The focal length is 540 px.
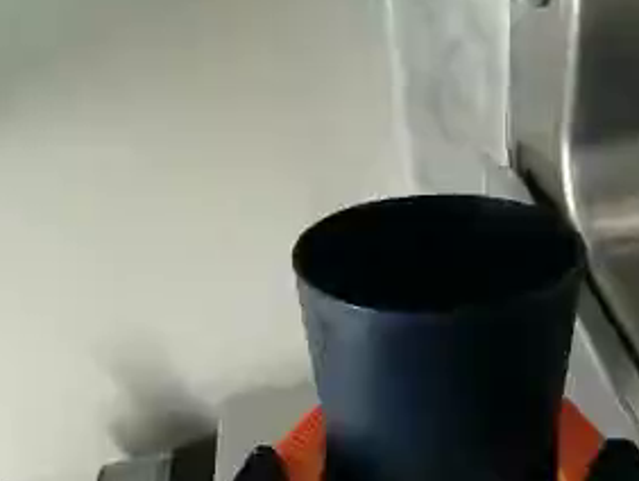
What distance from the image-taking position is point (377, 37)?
456 mm

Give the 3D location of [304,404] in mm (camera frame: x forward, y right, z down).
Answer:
(564, -16, 172)

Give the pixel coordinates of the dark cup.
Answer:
(445, 443)

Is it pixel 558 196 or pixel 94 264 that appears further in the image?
pixel 94 264

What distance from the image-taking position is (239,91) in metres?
0.487

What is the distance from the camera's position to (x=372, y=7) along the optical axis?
1.460ft

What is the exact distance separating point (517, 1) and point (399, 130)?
140 mm

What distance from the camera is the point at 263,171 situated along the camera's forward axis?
524mm

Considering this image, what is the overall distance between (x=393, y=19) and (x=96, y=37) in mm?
221

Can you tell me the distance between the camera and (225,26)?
1.517 feet

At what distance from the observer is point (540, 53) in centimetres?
36.2

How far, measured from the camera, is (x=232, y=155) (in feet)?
1.698

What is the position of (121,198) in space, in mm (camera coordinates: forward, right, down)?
(546, -172, -33)

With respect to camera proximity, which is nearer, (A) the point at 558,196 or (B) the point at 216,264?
(A) the point at 558,196

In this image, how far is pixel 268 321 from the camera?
0.619m

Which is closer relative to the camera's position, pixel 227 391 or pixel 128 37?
pixel 128 37

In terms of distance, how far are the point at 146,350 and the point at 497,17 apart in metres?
0.492

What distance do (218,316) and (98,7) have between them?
0.971ft
